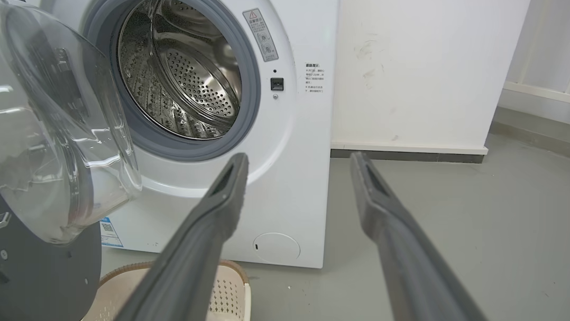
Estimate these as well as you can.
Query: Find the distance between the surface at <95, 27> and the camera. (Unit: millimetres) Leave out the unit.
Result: 443
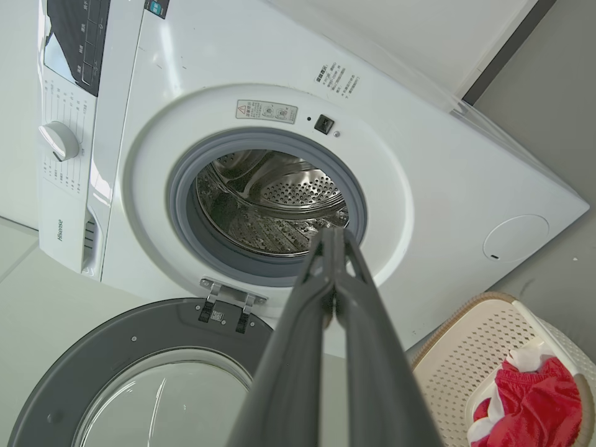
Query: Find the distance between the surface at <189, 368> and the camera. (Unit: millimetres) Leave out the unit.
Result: 553
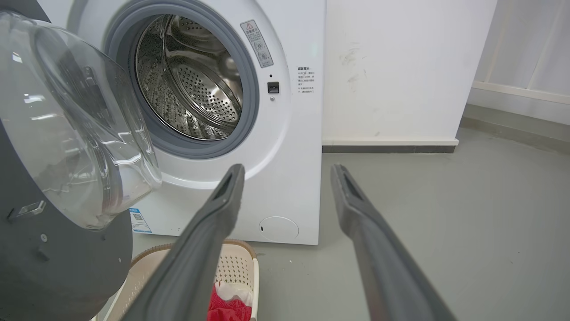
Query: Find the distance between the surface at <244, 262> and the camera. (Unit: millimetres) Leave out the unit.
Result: 532
